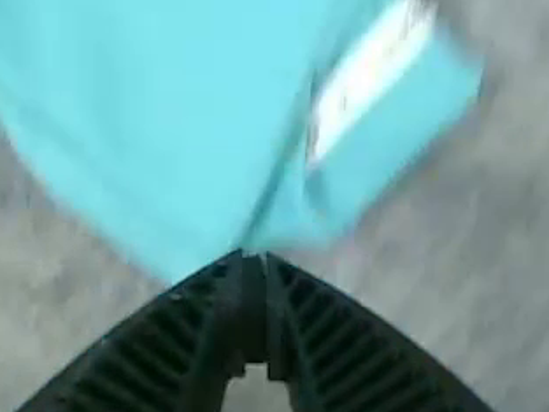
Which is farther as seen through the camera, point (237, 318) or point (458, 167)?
point (458, 167)

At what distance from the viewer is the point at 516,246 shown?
9.01 inches

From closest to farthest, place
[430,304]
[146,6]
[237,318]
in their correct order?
[237,318] → [146,6] → [430,304]

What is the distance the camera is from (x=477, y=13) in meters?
0.203

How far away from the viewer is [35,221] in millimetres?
210

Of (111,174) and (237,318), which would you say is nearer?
(237,318)

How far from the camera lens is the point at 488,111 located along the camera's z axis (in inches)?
8.39

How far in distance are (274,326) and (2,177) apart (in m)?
0.110

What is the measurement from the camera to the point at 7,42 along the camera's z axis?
0.191 m

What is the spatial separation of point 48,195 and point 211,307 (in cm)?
10.4

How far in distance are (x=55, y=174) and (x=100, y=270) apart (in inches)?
1.15

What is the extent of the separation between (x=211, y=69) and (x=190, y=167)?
0.087 feet

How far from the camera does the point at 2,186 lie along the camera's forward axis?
8.08 inches

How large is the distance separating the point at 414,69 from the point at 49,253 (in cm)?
10.7

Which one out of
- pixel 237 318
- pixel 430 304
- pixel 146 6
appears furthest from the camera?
pixel 430 304

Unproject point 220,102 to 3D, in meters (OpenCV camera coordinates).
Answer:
(-0.014, -0.027, 0.203)

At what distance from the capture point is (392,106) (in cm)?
20.9

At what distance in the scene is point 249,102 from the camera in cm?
20.4

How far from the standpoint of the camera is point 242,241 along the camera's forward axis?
8.56 inches

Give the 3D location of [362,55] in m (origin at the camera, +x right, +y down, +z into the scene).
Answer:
(0.023, -0.039, 0.203)

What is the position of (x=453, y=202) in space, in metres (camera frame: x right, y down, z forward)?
(0.050, -0.001, 0.221)

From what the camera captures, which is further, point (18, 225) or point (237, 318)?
point (18, 225)

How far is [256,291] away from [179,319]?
0.057 feet
